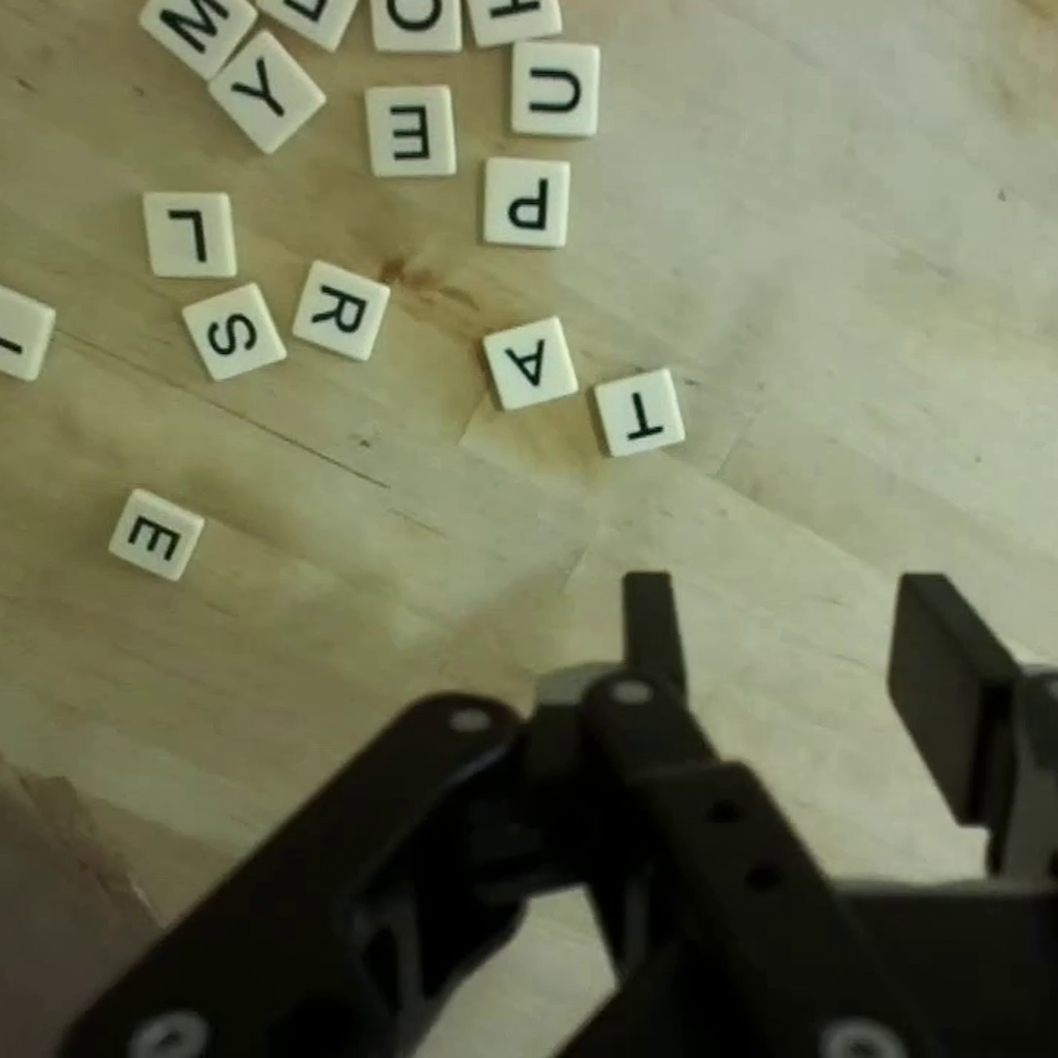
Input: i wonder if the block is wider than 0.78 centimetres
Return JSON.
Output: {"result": true}
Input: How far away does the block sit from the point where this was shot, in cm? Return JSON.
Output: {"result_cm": 25.6}
